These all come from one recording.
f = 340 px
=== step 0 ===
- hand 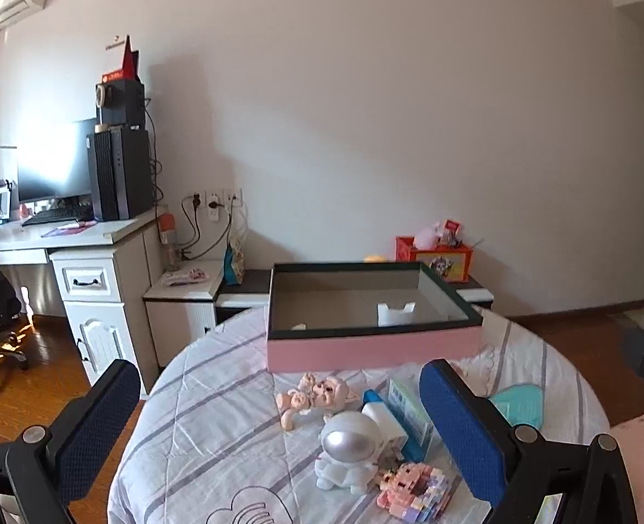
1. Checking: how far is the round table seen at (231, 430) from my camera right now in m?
0.29 m
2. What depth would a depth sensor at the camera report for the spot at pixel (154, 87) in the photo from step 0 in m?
1.29 m
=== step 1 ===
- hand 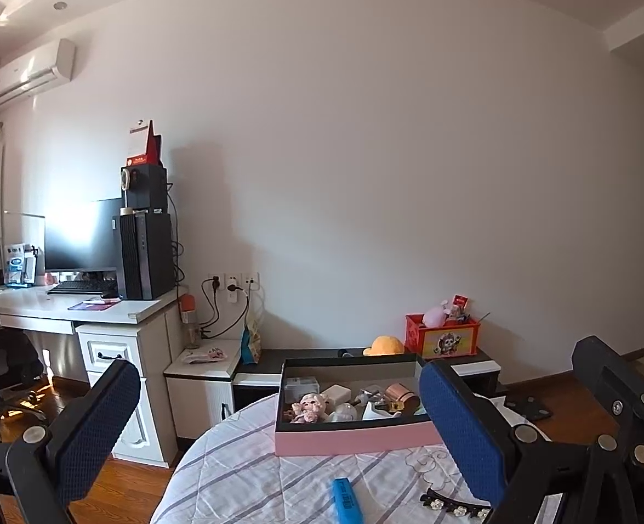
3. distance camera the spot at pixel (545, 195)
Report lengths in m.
1.64 m
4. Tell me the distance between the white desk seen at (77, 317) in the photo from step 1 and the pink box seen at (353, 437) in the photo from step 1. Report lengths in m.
1.17 m
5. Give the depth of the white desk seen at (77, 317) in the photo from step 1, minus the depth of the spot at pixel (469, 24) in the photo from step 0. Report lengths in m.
-0.28 m
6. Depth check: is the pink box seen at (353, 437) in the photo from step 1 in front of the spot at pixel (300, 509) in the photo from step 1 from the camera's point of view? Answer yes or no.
No
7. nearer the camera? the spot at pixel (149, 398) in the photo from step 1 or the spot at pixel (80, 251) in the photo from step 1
The spot at pixel (149, 398) in the photo from step 1
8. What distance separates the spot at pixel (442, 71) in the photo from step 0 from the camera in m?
1.40 m
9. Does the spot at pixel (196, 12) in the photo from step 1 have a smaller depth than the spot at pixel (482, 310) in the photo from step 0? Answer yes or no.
No
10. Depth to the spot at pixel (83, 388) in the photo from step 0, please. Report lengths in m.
1.18 m
